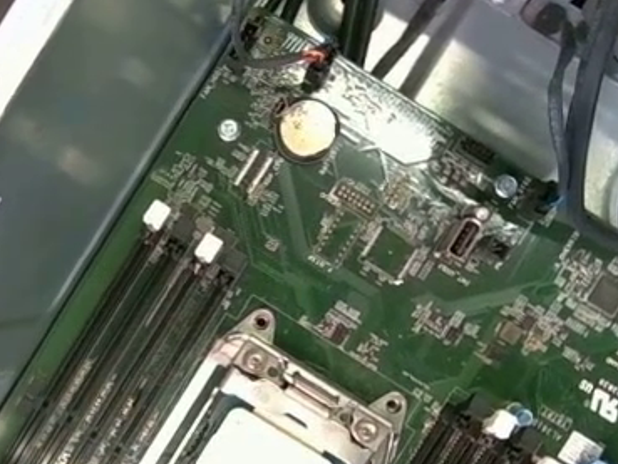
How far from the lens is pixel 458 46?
0.878 ft

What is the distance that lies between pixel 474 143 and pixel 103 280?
0.140 meters

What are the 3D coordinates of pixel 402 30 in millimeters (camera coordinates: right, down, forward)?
(35, -76, 268)

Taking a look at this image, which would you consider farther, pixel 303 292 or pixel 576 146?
pixel 303 292

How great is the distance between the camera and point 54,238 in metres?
0.182

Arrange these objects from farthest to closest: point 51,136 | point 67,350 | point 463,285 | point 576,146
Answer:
point 463,285, point 67,350, point 576,146, point 51,136

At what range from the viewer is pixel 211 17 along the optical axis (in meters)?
0.213

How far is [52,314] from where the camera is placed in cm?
22.4

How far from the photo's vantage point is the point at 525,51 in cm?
27.0

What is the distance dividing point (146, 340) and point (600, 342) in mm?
162

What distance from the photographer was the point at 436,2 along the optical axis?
0.880ft

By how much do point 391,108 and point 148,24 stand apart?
111mm

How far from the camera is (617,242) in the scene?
0.243 m

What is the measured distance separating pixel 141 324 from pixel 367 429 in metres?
0.087

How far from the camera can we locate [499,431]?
8.87 inches

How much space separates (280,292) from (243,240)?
0.074 feet

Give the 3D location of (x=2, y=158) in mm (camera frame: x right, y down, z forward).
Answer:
(-58, -14, 120)

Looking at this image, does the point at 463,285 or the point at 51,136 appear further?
the point at 463,285

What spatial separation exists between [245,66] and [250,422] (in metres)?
0.126

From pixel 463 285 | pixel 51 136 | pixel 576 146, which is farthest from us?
pixel 463 285

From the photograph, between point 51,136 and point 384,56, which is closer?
point 51,136

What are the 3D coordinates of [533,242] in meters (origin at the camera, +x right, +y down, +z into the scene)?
(0.079, 0.004, 0.250)

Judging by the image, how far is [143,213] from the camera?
9.16 inches
